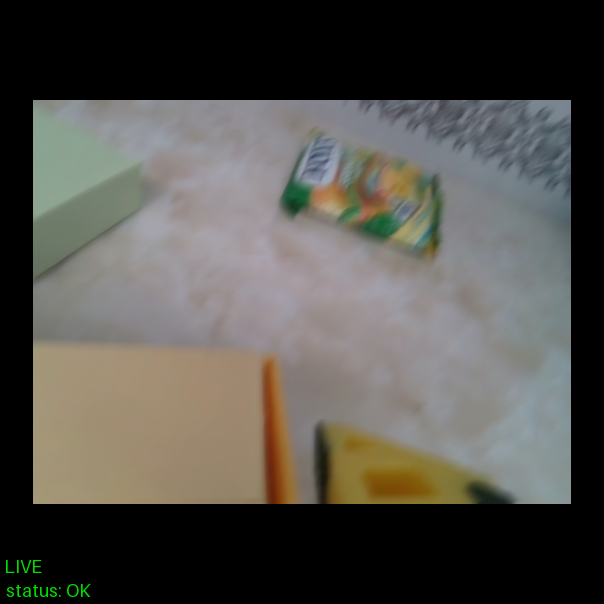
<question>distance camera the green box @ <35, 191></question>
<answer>213 mm</answer>
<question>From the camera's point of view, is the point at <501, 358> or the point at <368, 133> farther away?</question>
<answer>The point at <368, 133></answer>
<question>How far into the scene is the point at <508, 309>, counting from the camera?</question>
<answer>350 mm</answer>
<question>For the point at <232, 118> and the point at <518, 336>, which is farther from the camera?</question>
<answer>The point at <232, 118></answer>
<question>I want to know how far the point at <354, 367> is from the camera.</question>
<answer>258 mm</answer>
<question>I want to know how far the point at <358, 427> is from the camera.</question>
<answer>231 mm</answer>
